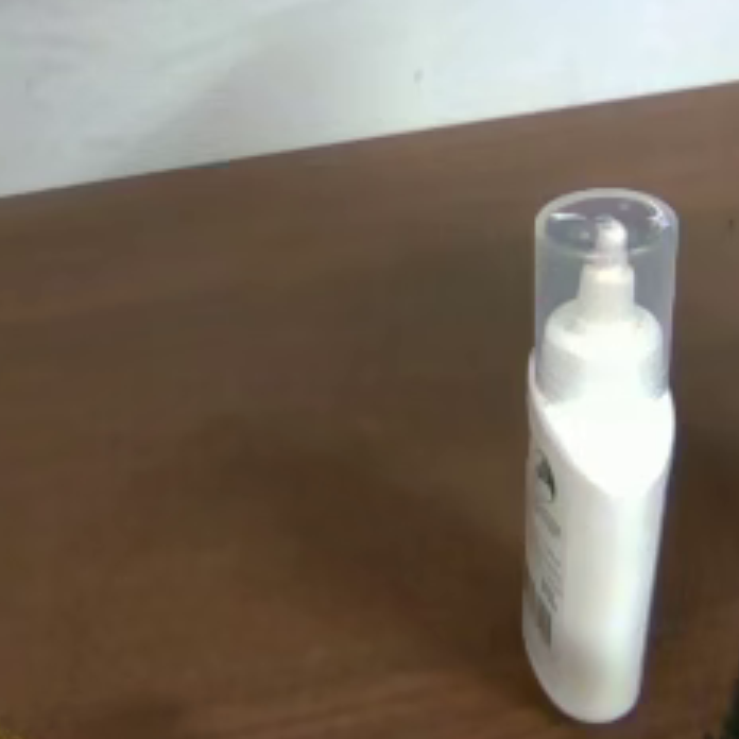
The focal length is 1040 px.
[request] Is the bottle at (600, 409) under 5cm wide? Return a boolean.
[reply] True
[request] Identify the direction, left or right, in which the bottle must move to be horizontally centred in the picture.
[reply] left
